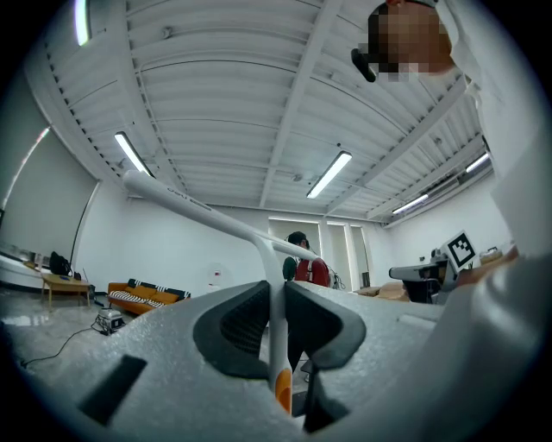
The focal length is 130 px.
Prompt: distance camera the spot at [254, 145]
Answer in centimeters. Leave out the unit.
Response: 176.6

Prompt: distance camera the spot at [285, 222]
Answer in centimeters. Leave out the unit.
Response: 351.4

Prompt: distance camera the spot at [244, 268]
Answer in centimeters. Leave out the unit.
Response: 267.7

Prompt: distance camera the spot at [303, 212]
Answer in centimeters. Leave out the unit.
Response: 344.1

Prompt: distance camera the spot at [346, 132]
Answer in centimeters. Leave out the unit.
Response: 150.9

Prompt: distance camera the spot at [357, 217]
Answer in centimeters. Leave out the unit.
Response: 386.0

